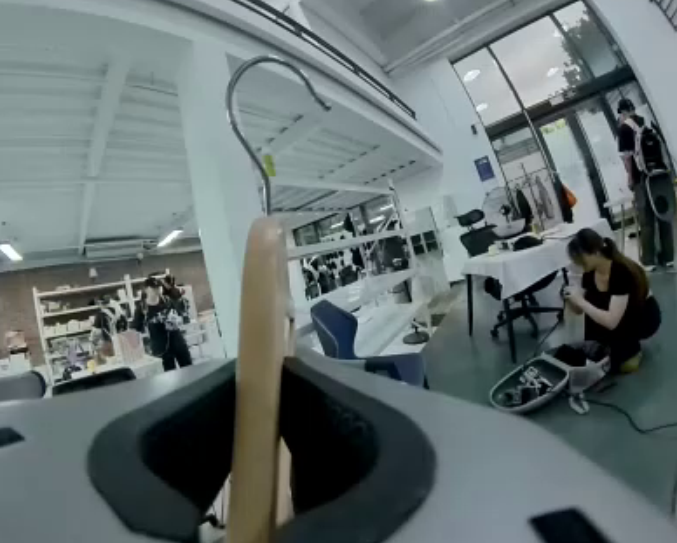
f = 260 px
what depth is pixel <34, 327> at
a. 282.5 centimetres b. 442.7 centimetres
a
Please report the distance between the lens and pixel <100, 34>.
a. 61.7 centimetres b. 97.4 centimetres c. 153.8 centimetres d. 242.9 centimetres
a
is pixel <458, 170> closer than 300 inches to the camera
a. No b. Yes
b
